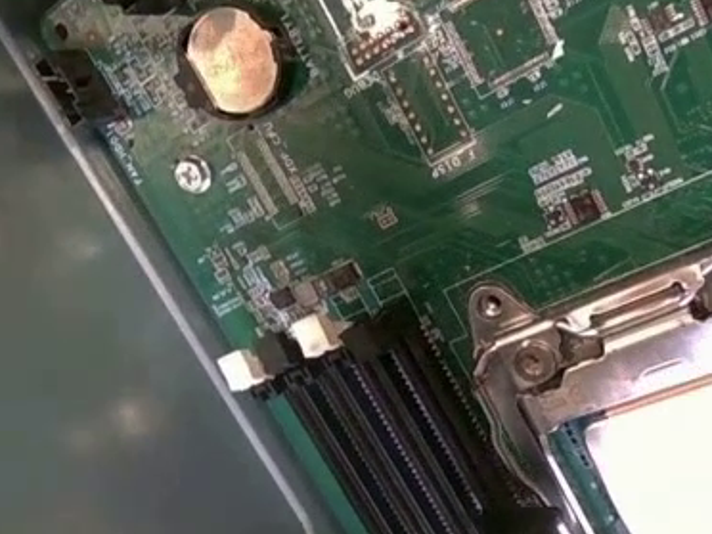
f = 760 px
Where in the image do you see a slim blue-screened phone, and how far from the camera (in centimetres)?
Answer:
not visible
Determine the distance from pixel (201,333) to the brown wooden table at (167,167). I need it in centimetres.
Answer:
not visible
Where in the image do you see the lowered silver cpu cover, and how far from the camera (in centimetres)?
Answer:
(611,351), 13.7 centimetres
